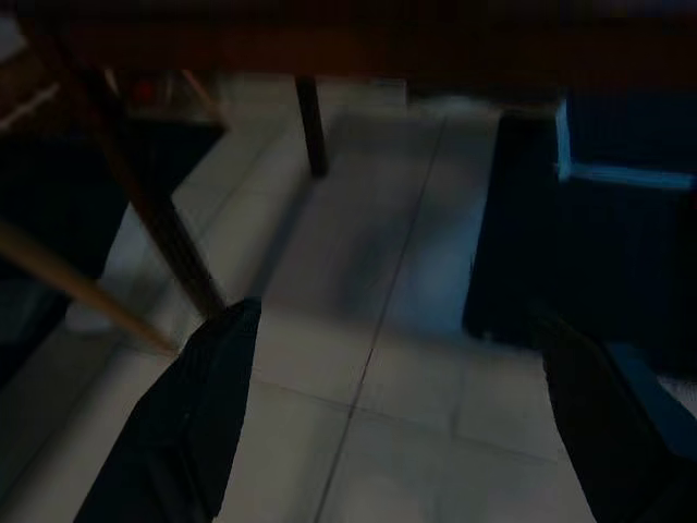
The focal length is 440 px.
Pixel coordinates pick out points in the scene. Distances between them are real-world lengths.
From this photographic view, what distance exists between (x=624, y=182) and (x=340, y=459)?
915 mm

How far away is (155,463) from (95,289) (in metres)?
0.758

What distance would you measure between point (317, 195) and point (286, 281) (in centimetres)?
28.8

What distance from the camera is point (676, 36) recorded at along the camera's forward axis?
0.258 m

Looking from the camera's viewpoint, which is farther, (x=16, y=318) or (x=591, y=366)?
(x=16, y=318)

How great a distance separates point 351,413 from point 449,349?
216 mm

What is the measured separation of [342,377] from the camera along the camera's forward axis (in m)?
0.814

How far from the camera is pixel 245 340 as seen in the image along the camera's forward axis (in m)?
0.106

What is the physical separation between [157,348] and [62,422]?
21.1 centimetres

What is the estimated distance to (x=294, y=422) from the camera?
30.20 inches

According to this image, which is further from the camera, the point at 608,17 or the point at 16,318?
the point at 16,318

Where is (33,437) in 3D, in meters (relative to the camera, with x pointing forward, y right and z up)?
(0.811, -0.575, -0.331)

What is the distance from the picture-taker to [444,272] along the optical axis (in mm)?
943

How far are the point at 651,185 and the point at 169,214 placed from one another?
1067 mm

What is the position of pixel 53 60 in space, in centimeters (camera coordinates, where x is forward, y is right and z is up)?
(43.6, -28.9, 19.2)

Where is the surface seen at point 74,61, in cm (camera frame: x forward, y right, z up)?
(44.4, -27.4, 19.5)

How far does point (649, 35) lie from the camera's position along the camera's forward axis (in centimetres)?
26.2

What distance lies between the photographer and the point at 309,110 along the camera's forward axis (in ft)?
3.543

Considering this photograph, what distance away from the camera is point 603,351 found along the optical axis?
8.8 cm

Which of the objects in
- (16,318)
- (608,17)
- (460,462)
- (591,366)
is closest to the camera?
(591,366)

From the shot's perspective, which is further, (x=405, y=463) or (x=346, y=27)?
(x=405, y=463)

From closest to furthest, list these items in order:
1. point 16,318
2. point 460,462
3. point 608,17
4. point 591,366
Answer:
point 591,366 < point 608,17 < point 460,462 < point 16,318

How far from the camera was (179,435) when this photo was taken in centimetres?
7.2
